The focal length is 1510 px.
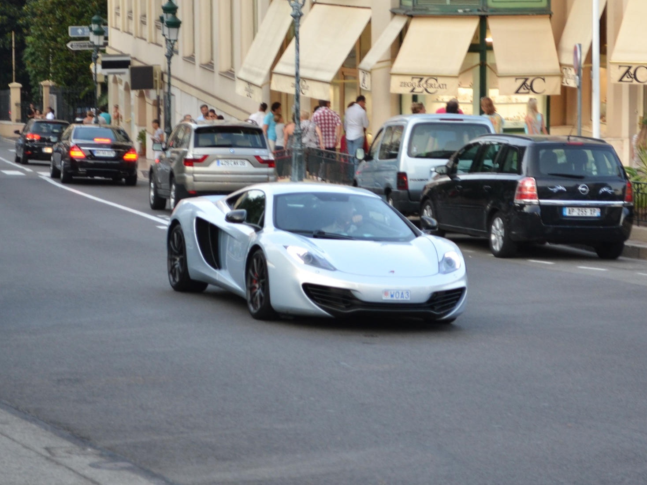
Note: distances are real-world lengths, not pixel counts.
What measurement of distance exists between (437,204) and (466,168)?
997mm

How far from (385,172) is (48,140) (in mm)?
32050

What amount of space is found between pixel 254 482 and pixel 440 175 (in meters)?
15.1

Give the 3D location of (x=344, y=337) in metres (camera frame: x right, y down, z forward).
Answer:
(0.18, 0.84, 13.24)

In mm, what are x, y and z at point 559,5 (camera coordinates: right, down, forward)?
(5640, -5688, 35993)

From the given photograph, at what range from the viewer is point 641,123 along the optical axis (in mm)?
23917

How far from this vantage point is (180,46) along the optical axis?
60.1m

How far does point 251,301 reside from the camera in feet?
46.6

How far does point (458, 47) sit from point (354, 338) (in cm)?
2279

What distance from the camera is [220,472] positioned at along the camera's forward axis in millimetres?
8434

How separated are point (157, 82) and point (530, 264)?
142 ft

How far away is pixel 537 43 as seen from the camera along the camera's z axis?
3538 centimetres

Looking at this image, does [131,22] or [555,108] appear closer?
[555,108]

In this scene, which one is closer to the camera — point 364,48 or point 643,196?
point 643,196

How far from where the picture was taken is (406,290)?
13416 millimetres

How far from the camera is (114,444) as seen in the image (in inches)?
360

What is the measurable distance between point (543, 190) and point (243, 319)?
24.9 ft

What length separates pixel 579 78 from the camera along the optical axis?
2749 cm

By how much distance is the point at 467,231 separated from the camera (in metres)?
22.4

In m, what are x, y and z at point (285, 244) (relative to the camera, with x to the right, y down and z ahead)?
(-0.35, 0.02, 13.79)

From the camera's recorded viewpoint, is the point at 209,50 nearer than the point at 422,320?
No

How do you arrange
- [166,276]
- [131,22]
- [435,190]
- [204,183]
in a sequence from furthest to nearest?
1. [131,22]
2. [204,183]
3. [435,190]
4. [166,276]

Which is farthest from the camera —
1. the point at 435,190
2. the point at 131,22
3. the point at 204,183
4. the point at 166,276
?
the point at 131,22
